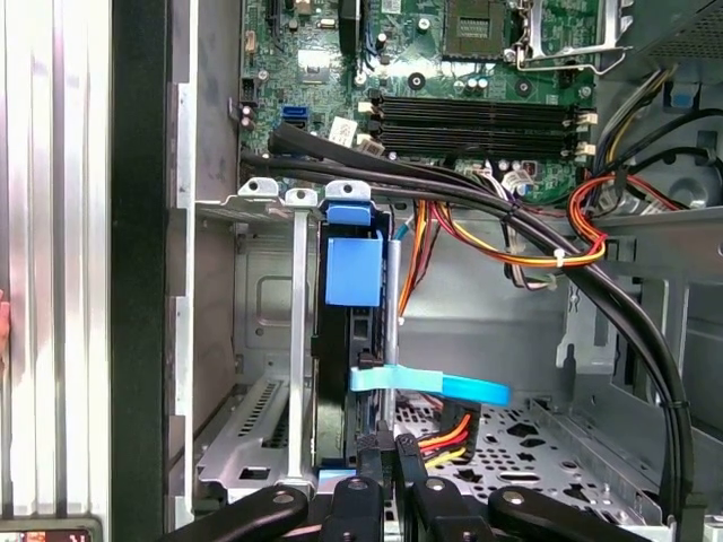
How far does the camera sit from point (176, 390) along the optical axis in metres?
0.164

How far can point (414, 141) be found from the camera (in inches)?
11.92

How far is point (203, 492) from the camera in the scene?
0.170m

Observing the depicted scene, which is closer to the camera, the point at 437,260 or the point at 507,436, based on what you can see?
the point at 507,436

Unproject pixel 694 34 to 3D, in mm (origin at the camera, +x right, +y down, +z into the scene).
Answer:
(190, -138, 253)

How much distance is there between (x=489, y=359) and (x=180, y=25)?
286mm

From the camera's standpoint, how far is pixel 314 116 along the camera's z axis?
0.304 meters

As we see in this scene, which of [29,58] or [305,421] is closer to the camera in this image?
[305,421]

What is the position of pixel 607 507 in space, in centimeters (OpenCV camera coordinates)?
(11.2, 10.6, 20.2)

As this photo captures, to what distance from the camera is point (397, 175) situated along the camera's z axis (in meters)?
0.242

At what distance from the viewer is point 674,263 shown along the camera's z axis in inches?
8.98

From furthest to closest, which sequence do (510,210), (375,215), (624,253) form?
(624,253)
(510,210)
(375,215)

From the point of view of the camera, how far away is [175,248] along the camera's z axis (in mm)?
160

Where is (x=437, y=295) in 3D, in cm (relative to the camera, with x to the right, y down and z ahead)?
(5.7, 1.4, 33.4)

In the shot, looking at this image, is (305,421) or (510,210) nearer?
(305,421)

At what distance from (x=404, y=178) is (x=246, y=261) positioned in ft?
0.467

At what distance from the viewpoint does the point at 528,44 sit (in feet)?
0.990

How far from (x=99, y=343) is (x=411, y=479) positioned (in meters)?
0.298

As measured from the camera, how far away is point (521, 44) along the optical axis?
0.303 meters

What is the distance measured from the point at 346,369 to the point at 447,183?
0.419ft

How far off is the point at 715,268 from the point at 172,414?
24.1 centimetres

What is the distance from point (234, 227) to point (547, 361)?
25.3 centimetres

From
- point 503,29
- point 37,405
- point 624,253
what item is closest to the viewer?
point 624,253
